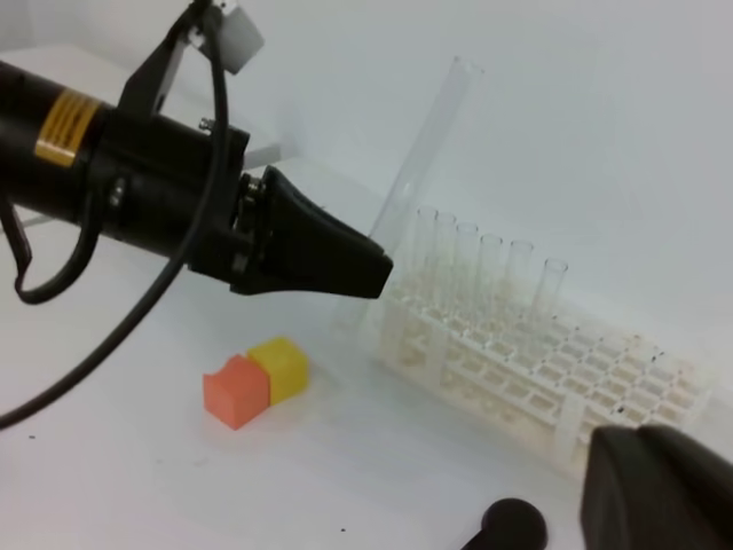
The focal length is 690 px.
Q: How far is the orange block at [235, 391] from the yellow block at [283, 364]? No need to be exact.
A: ~5 cm.
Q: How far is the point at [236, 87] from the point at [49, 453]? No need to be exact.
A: ~70 cm.
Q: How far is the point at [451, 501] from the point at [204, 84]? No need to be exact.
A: ~84 cm.
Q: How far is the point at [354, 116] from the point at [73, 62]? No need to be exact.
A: ~63 cm.
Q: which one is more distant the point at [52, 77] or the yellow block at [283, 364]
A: The point at [52, 77].
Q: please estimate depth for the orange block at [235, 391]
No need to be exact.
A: ~52 cm.
